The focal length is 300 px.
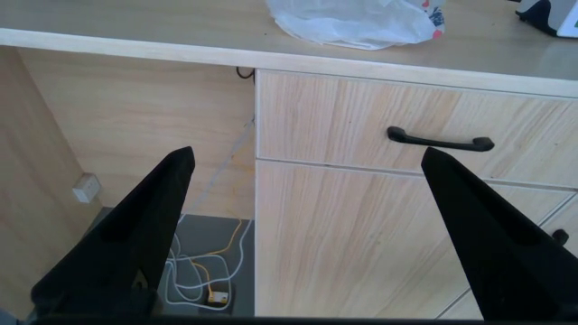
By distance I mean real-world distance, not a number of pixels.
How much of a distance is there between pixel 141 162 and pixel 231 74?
518mm

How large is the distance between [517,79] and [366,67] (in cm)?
16.3

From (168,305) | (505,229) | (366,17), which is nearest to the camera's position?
(505,229)

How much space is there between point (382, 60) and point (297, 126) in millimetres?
119

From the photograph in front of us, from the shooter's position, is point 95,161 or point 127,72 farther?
point 95,161

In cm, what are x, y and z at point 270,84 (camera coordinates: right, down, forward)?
(-1.9, -8.9, 32.6)

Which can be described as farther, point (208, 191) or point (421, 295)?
point (208, 191)

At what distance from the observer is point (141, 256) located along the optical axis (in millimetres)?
79

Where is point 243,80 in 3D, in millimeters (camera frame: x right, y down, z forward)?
(-129, -246, 858)

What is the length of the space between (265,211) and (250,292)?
71.8 cm

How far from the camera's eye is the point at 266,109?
346 millimetres

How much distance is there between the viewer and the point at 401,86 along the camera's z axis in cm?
32.5

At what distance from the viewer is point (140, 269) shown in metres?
0.08

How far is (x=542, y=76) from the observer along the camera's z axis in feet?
1.04

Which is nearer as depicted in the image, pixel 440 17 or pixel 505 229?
pixel 505 229

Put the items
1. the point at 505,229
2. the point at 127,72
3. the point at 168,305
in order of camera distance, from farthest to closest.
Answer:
the point at 168,305, the point at 127,72, the point at 505,229

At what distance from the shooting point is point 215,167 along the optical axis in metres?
1.09

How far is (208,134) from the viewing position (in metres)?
0.99

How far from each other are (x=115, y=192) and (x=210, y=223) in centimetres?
40.6

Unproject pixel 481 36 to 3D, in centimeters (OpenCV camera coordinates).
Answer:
(25.2, -16.9, 38.6)

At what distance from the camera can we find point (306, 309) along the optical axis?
73.3cm

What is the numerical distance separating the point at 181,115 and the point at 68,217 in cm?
59.3

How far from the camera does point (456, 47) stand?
356 millimetres
